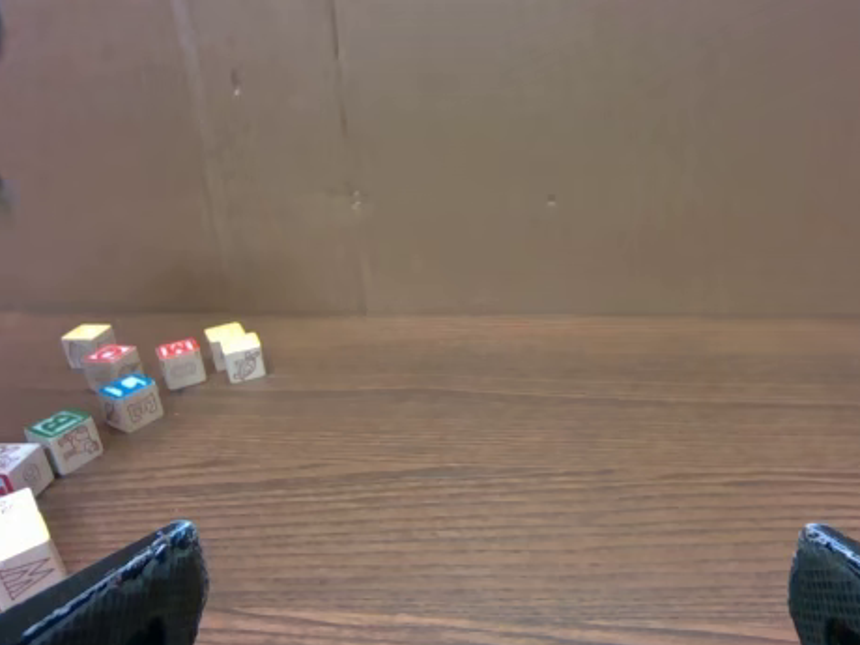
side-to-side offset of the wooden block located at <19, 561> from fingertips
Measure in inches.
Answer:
Left 9.5 in.
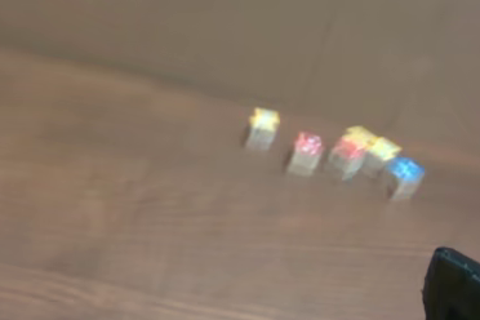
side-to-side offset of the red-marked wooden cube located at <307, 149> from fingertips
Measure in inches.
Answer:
Right 4.8 in.
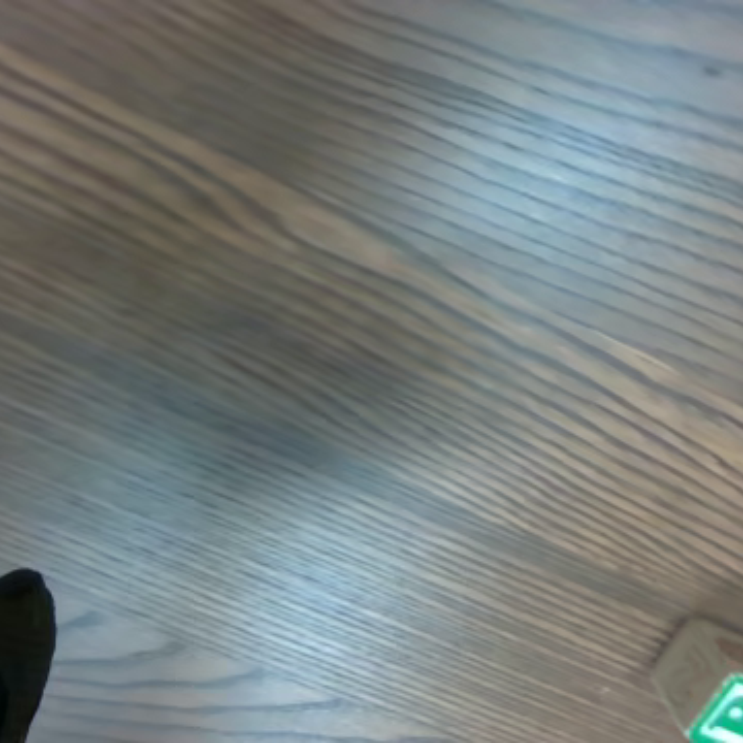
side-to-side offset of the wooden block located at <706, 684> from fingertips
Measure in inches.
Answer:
Right 4.2 in.
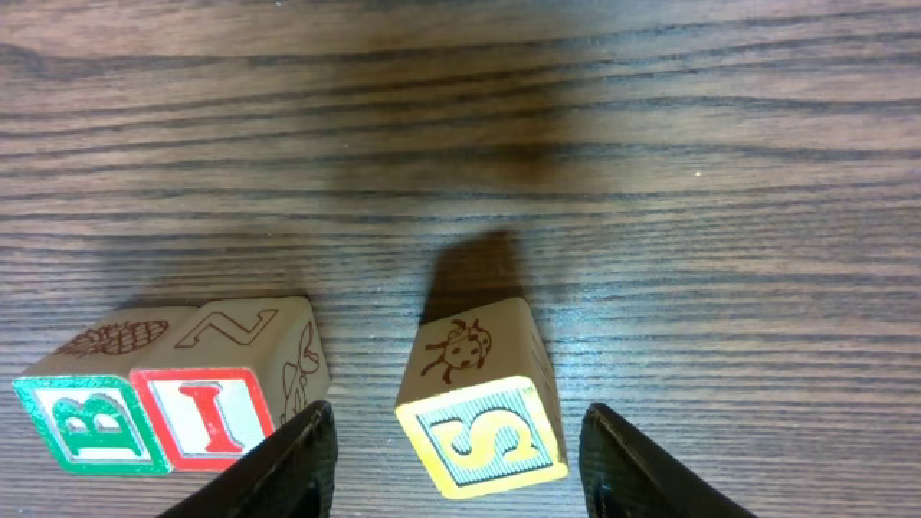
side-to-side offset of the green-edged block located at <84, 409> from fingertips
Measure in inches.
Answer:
Left 3.3 in.
